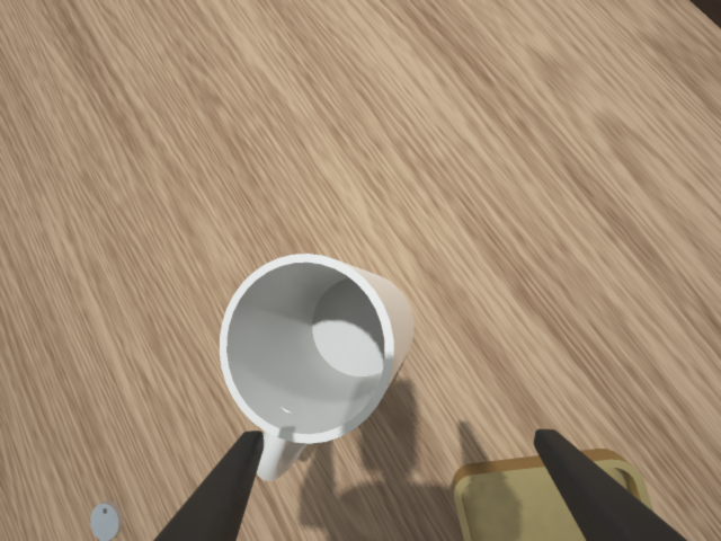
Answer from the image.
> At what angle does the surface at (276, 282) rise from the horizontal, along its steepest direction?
90 degrees.
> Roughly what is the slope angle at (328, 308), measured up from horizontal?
0 degrees.
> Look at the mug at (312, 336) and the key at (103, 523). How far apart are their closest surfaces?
6.4 in.
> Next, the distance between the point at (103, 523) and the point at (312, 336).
7.9 in.
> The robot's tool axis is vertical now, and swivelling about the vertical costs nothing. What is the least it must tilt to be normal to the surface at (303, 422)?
90 degrees.
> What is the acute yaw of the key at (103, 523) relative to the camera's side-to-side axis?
75 degrees.
